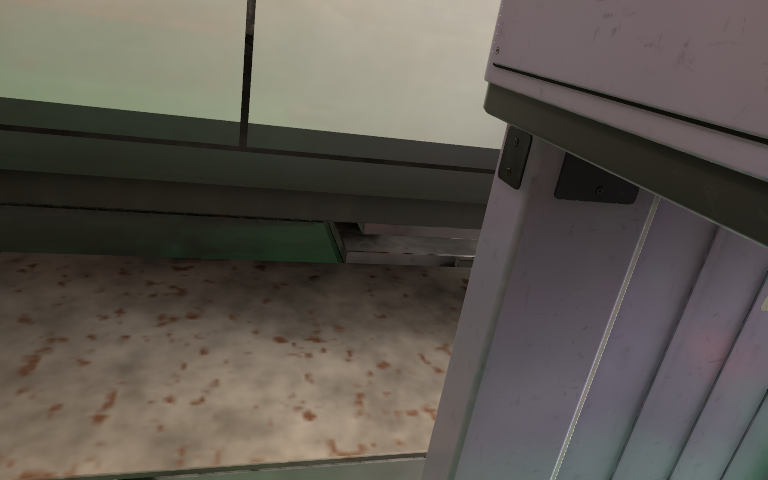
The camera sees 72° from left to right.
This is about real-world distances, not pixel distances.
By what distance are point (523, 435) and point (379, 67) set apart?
0.472 meters

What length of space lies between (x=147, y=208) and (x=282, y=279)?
41.6 cm

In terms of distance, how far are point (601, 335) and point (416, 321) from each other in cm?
62.3

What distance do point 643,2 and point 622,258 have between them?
25.6cm

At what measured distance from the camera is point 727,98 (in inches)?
7.76

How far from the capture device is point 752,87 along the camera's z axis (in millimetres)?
188

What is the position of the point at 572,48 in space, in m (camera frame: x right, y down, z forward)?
(0.102, -0.104, 0.289)

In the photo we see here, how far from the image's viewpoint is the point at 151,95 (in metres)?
0.653

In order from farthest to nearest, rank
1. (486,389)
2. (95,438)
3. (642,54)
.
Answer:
(95,438)
(486,389)
(642,54)

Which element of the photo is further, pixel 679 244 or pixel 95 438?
pixel 95 438

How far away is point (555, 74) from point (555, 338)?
0.250 m

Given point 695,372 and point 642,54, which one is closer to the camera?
point 642,54

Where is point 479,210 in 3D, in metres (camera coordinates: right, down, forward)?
(0.166, -0.051, 0.925)

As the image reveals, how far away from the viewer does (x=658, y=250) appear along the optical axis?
48.5cm

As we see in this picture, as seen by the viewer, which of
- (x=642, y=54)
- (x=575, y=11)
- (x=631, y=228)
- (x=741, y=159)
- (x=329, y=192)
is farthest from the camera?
(x=329, y=192)

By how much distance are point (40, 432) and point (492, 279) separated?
2.033ft

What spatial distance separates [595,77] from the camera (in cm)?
27.0

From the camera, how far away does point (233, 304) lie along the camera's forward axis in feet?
3.395

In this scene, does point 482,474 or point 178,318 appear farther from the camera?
point 178,318

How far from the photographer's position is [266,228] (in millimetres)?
2161

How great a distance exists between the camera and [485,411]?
0.484 m

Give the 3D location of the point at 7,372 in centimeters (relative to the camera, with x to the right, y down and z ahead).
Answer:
(-54.5, 19.2, 77.1)

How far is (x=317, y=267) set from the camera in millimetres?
1238
